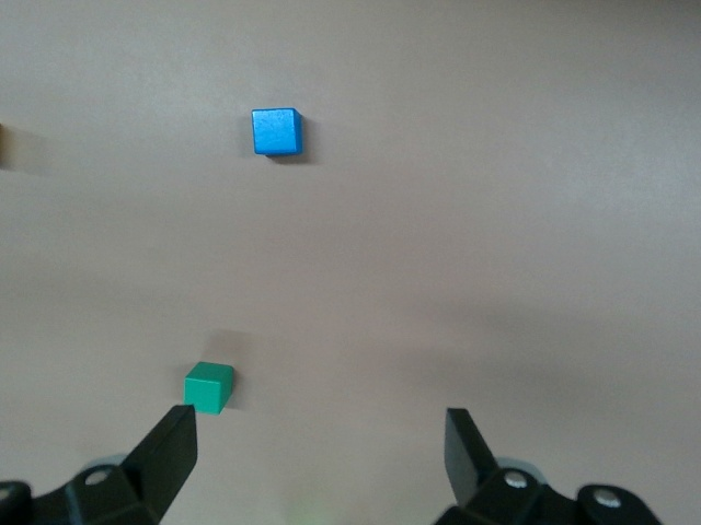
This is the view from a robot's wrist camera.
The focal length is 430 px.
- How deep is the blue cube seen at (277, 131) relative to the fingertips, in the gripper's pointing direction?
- 34.6 cm.
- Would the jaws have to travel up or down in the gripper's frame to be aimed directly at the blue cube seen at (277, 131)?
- Up.
